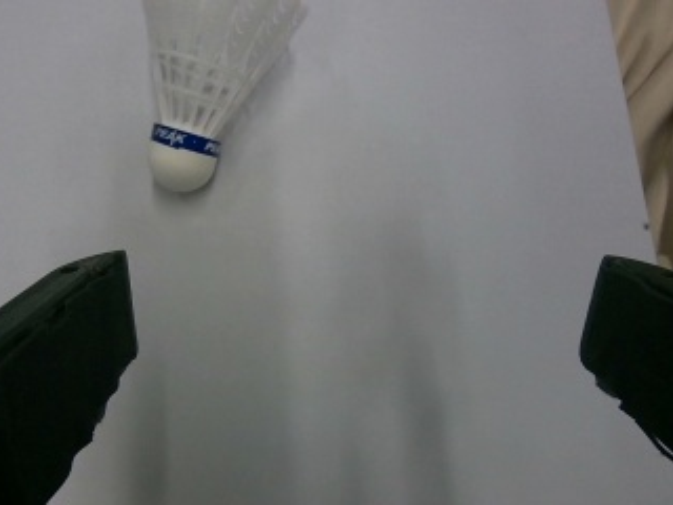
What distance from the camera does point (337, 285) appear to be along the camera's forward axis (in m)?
0.18

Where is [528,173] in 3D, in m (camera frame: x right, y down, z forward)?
(0.075, -0.031, 0.182)

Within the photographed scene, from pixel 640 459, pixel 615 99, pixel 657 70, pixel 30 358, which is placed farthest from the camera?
pixel 657 70

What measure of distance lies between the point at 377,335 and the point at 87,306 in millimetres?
118

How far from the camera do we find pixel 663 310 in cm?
7.4

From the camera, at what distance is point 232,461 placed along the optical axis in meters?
0.17

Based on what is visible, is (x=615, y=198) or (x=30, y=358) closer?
(x=30, y=358)

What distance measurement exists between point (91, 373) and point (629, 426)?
17.7cm

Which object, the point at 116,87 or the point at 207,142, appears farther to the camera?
the point at 116,87

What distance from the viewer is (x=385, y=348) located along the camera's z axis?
17.3cm

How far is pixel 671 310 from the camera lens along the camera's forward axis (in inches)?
2.84

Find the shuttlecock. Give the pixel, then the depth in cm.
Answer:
(205,72), 15.5 cm

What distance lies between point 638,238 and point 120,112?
21.6 cm

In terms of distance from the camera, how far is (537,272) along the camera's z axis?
17.6cm

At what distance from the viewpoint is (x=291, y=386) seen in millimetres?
172

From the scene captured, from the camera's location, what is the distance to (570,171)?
7.16 inches

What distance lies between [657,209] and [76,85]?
277 millimetres

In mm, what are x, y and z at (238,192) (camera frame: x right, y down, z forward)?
(-40, -25, 186)
